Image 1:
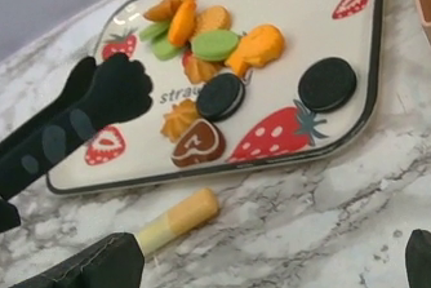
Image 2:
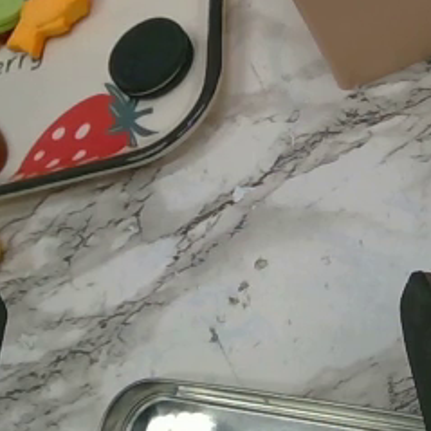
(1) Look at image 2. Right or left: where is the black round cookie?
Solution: Left
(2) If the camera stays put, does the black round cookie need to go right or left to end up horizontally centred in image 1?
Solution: Left
